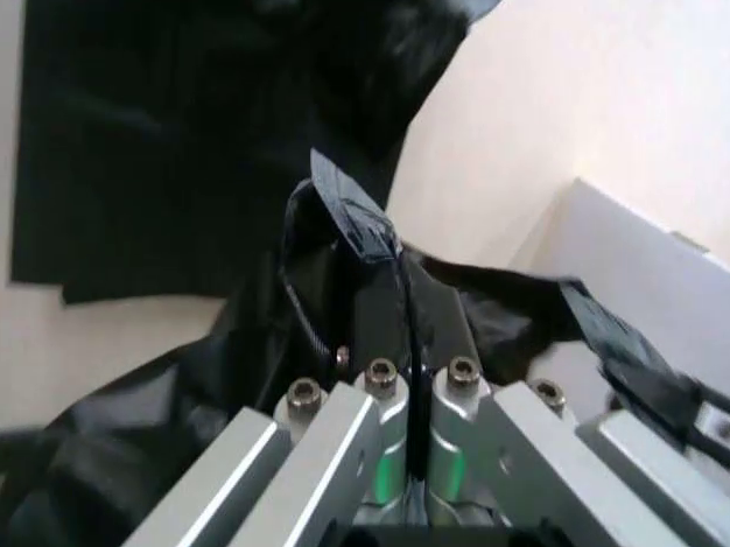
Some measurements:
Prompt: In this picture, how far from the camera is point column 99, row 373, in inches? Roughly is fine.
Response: 17

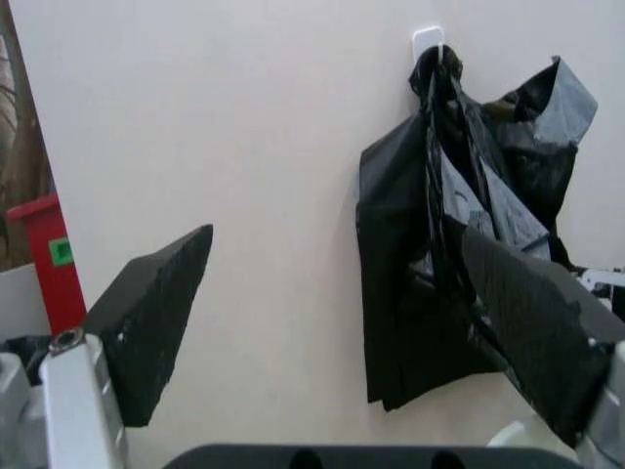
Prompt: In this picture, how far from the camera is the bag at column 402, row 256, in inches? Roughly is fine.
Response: 19

